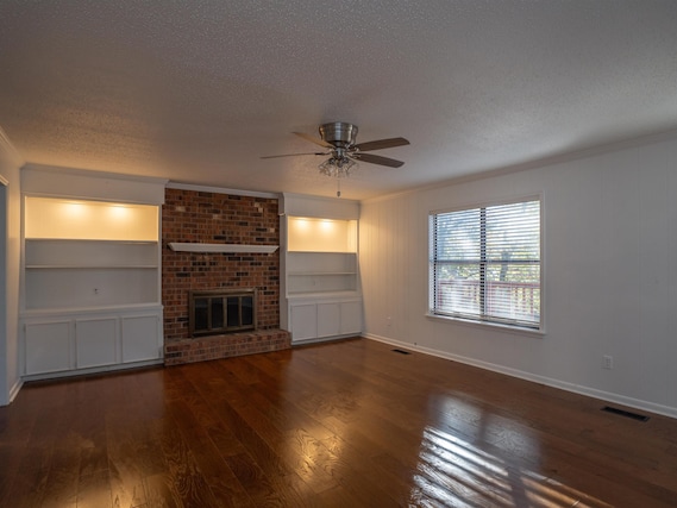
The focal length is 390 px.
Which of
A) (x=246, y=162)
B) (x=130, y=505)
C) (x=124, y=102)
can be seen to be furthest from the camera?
(x=246, y=162)

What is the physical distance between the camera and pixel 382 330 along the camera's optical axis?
6.41 m

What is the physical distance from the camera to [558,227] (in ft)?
13.3

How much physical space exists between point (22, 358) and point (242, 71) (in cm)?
422

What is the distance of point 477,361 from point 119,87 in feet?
15.1

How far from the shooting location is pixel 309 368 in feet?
16.0

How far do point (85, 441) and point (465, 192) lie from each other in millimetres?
4679

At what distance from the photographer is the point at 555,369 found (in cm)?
405

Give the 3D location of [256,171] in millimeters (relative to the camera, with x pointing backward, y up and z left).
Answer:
(-4731, 995, 988)

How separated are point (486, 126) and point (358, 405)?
2699 millimetres

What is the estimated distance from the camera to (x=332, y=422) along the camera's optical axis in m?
3.22

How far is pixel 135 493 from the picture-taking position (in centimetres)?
229

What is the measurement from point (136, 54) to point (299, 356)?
14.0 ft

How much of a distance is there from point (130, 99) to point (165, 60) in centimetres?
68

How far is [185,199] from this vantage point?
18.4 ft

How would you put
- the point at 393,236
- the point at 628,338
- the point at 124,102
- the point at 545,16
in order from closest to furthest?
the point at 545,16 < the point at 124,102 < the point at 628,338 < the point at 393,236

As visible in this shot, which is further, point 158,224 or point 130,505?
point 158,224

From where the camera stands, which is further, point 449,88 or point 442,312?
point 442,312

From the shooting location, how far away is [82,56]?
212 centimetres

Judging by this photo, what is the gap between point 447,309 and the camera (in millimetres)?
5350

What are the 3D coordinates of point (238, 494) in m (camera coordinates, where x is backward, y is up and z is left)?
(-2.25, -1.38, 0.57)

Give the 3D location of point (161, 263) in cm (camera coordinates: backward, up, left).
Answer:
(-535, -13, 240)
